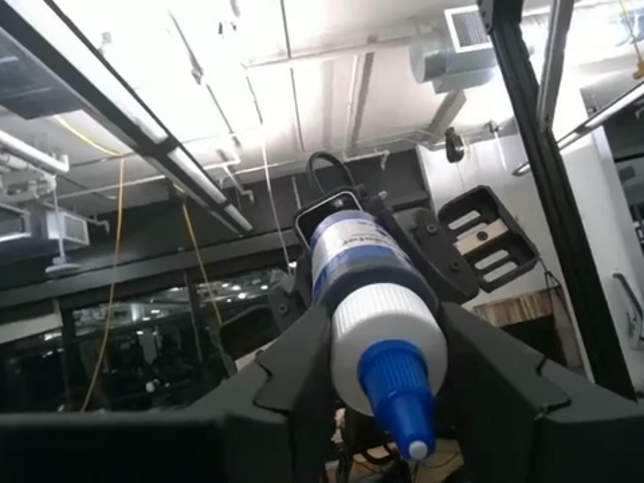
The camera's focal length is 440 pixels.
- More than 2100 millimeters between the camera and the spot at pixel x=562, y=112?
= yep
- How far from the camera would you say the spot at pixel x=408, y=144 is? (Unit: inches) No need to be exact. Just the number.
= 194
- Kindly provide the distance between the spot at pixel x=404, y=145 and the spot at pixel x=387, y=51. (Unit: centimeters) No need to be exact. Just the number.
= 177
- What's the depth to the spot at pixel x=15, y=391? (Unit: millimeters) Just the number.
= 4593
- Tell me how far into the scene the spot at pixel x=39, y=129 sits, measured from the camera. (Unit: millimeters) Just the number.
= 3339
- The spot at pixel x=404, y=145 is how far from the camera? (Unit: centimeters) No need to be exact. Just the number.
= 495
